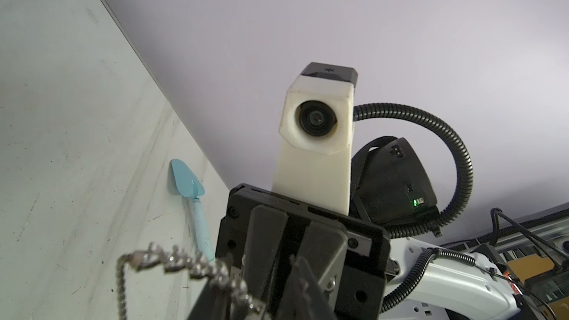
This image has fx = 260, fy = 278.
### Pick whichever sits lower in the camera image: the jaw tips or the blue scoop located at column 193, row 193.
The jaw tips.

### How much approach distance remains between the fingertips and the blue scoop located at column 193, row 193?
0.334m.

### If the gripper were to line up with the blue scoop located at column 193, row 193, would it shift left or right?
Left.

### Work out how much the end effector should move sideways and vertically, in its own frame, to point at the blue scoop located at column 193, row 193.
0.139m to the left, 0.252m down.

